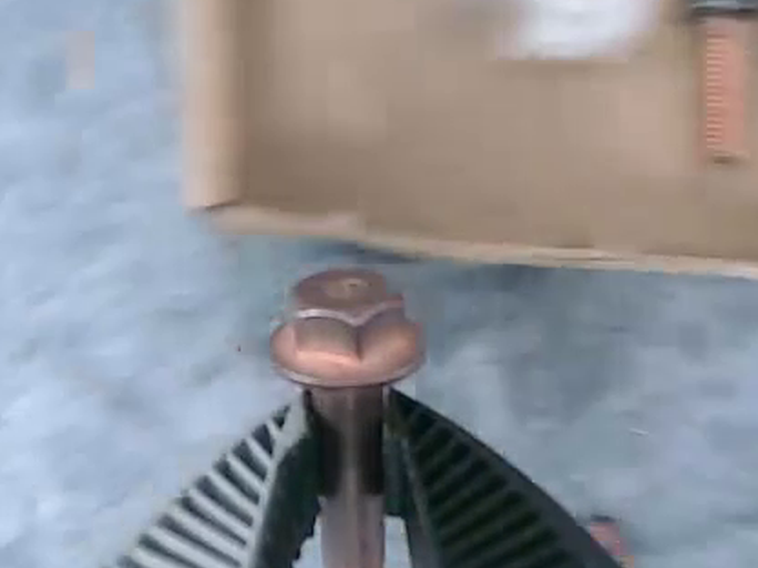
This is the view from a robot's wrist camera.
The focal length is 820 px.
the copper bolt seen at (720, 31) grasp width	0.4 in
est. length of the copper bolt seen at (720, 31)	1.3 in
